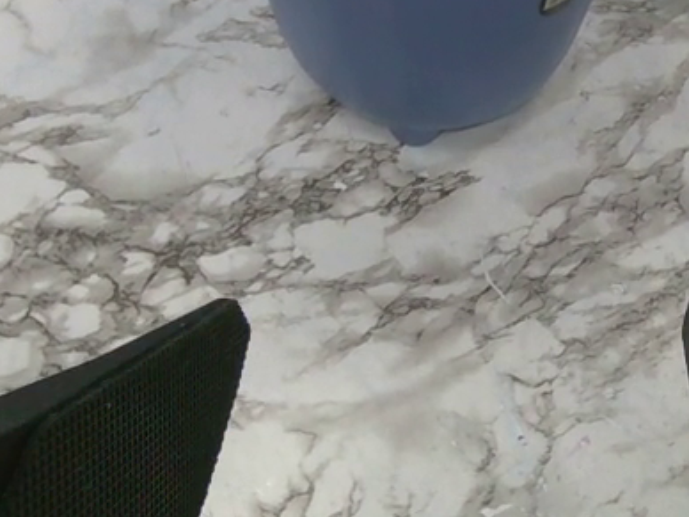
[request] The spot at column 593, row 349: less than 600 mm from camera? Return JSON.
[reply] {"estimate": true}
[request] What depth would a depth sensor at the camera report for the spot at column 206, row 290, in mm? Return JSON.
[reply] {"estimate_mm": 495}
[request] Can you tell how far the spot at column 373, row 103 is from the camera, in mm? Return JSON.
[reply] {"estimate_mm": 472}
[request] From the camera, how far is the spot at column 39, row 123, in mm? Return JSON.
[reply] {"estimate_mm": 543}
